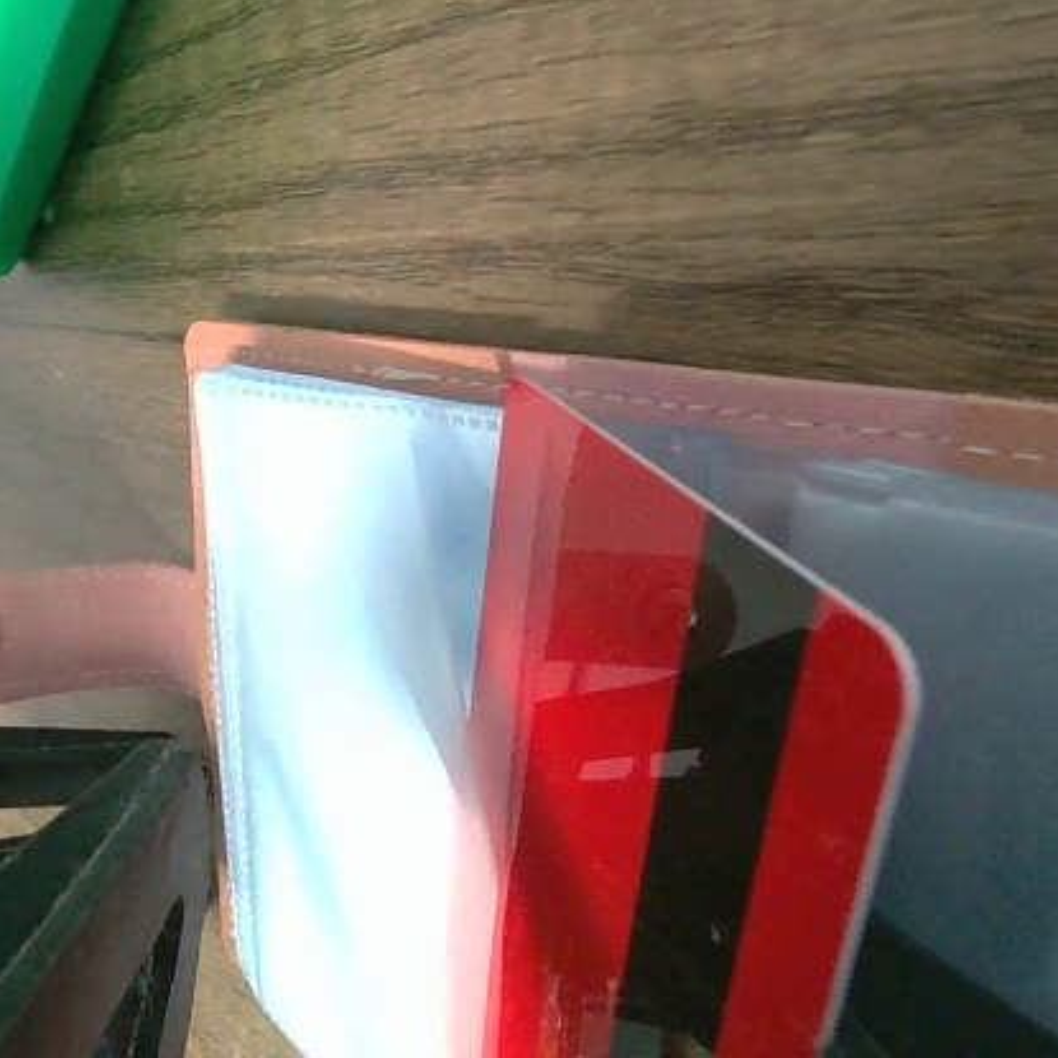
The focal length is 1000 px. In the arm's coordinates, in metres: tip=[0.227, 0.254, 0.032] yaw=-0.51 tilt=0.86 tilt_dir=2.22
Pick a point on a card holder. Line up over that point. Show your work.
Card holder: at (1036, 541)
Spot straight below the gripper: (489, 772)
Gap right in the picture: about 0.045 m
Gap up in the picture: about 0.031 m
Picture right, in the arm's axes = (cos(yaw), sin(yaw)) = (cos(-0.51), sin(-0.51)) = (0.873, -0.488)
Picture up, in the arm's axes = (-sin(yaw), cos(yaw)) = (0.488, 0.873)
Move = gap right * picture right + gap up * picture up = 0.045 * (0.873, -0.488) + 0.031 * (0.488, 0.873) = (0.054, 0.005) m
Target = tip + move = (0.227, 0.254) + (0.054, 0.005) = (0.281, 0.259) m
Distance to move = sqrt(0.054^2 + 0.005^2) = 0.054 m
Lined up to begin with (within 0.02 m)? 0.054 >= 0.02, so no
